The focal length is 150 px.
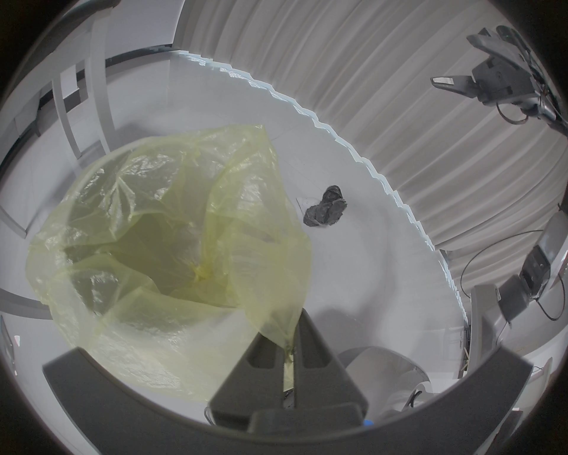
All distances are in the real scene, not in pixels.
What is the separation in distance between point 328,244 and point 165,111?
34.61 inches

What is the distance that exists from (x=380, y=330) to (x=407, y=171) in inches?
42.50

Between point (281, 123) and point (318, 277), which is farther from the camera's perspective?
point (281, 123)

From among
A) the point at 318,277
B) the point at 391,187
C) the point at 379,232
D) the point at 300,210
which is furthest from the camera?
the point at 391,187

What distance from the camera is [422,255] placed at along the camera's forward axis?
3.272 feet

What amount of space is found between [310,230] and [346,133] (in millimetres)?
919

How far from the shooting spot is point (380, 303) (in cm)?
54.6

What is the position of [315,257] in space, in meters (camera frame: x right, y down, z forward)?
(0.102, 0.093, 0.489)

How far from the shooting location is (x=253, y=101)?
0.756 meters

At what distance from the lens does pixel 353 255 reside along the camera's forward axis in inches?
22.81

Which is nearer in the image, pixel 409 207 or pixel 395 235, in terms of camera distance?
pixel 395 235

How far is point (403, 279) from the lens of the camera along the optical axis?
702mm

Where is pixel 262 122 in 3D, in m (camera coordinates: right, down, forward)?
(-0.113, -0.540, 0.679)

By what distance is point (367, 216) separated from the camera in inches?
29.62

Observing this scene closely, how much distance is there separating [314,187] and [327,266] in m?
0.331

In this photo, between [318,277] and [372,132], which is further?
[372,132]

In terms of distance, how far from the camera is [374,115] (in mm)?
798

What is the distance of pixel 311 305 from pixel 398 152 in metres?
1.156

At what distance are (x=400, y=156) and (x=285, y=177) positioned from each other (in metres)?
0.938

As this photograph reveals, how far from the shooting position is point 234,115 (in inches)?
24.13

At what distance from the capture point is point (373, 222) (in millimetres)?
760

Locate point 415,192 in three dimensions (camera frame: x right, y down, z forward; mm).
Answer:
(1055, -295, 981)

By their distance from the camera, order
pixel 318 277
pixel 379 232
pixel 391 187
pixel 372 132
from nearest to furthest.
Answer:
pixel 318 277 → pixel 379 232 → pixel 372 132 → pixel 391 187
